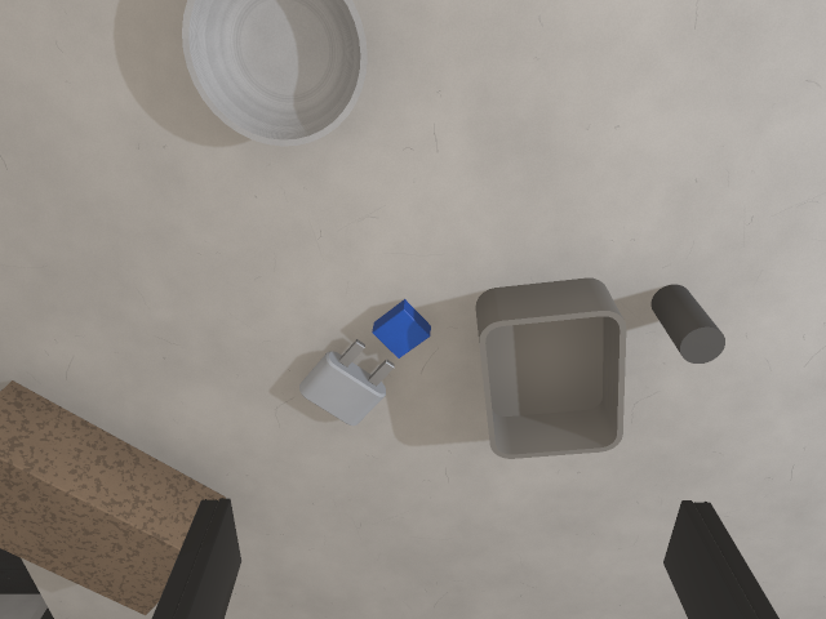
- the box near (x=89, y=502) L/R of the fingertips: left
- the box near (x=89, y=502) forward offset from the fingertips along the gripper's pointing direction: 17.8 cm
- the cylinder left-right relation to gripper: right
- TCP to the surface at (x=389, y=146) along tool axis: 21.8 cm
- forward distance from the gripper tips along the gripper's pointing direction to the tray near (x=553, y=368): 21.3 cm
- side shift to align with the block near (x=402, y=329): 1.4 cm to the left
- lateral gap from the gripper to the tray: 7.7 cm to the right
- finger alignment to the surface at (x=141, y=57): 14.0 cm to the left, 7.4 cm up
